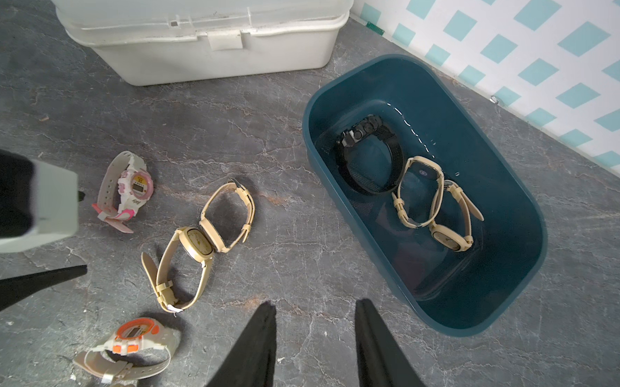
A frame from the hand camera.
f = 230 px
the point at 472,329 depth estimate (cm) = 18.9
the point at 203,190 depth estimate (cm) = 25.6
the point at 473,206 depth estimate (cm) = 25.5
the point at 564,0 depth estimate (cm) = 25.0
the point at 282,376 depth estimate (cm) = 22.4
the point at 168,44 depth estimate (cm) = 22.3
